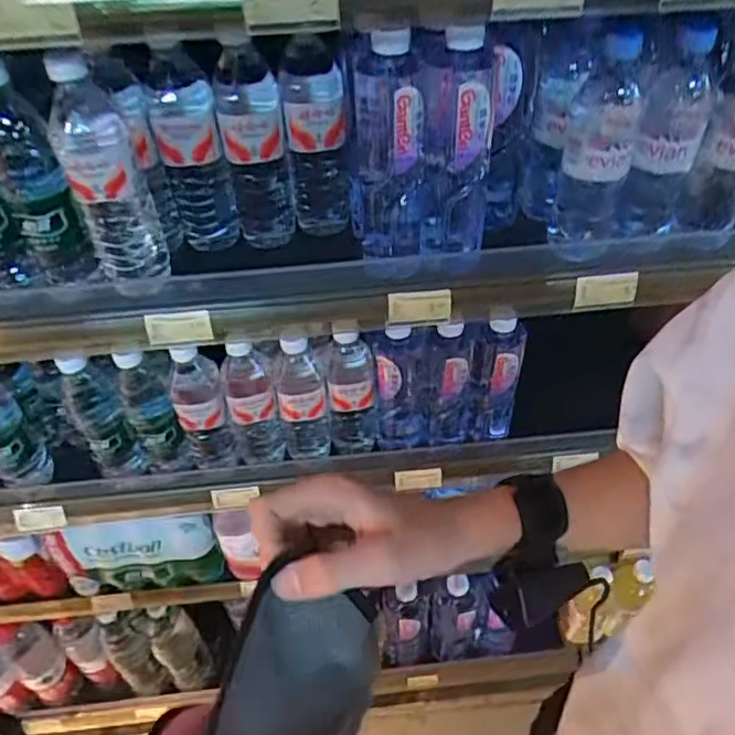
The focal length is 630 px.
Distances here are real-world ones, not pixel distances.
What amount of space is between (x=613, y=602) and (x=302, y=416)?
0.456m

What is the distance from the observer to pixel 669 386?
1.195 ft

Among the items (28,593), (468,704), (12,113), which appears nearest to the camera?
(12,113)

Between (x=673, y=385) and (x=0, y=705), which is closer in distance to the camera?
(x=673, y=385)

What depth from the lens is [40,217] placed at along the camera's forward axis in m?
0.576

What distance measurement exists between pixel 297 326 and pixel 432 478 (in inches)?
13.46

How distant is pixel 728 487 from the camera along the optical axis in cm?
31.5

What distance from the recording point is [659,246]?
64.8 cm

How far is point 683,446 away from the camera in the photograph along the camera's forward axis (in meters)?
0.375

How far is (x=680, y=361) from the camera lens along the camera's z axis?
1.158 feet

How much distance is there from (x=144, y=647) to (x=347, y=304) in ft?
2.974

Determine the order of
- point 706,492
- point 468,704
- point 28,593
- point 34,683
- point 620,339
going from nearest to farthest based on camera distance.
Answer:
1. point 706,492
2. point 620,339
3. point 28,593
4. point 34,683
5. point 468,704

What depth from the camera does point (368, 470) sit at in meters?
0.864

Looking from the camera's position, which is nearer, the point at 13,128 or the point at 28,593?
the point at 13,128

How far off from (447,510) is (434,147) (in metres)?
0.341

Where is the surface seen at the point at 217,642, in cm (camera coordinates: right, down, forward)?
(-30.0, 55.2, 126.9)

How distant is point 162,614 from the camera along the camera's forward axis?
3.689ft

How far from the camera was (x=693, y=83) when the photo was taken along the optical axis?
560mm

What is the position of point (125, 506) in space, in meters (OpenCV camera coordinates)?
(-0.331, 0.189, 0.865)

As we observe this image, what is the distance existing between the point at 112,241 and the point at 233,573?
24.93 inches

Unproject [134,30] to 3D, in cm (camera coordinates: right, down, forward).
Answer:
(-17.0, -24.6, 46.2)

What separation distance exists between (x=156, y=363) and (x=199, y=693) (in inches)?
33.94

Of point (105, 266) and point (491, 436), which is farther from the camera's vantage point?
point (491, 436)
